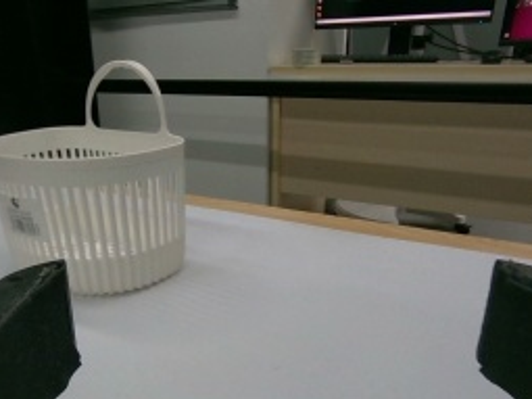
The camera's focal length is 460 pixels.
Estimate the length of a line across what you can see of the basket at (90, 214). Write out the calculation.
True size ~ 14.3 cm
Opposite edges: (6, 233), (182, 148)
Size in the image = sqrt((182 - 6)**2 + (233 - 148)**2) = 195 px
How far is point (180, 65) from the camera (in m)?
1.589
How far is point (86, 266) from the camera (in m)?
0.315
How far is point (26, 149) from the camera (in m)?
0.389
